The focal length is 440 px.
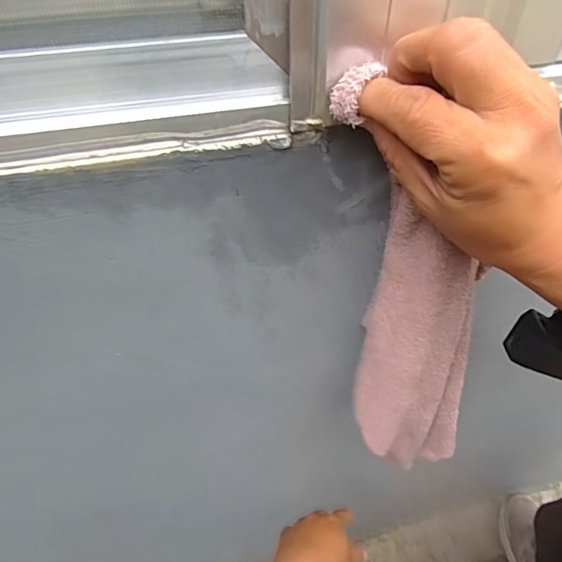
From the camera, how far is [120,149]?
0.22 metres

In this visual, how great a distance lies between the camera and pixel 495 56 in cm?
16.8

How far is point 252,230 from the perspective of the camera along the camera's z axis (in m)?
0.27

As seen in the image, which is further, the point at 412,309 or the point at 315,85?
the point at 412,309

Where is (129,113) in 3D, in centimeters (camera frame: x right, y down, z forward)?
(-7.2, -8.0, 20.7)

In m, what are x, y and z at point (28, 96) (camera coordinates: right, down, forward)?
(-0.113, -0.082, 0.195)

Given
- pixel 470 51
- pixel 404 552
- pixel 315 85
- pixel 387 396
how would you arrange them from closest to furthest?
pixel 470 51 → pixel 315 85 → pixel 387 396 → pixel 404 552

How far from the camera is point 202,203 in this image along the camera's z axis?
9.78 inches

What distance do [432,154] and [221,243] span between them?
0.14 meters

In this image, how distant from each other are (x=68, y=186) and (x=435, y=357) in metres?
0.26

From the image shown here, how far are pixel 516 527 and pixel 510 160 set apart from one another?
2.732ft

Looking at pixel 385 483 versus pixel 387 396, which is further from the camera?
pixel 385 483

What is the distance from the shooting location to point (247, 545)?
2.617 ft

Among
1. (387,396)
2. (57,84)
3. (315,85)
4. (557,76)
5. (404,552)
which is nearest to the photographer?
(57,84)

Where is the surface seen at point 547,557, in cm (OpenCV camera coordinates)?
(41.8, 43.3, 68.5)

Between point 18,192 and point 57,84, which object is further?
point 18,192

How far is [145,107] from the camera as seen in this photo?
0.21 meters

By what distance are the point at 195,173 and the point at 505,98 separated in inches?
5.87

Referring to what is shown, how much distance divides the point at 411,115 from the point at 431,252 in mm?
96

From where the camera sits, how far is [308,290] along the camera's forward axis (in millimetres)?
317

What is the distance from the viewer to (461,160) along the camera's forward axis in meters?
0.17

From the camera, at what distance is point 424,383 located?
33.0 centimetres

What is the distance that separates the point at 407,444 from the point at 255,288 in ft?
0.70
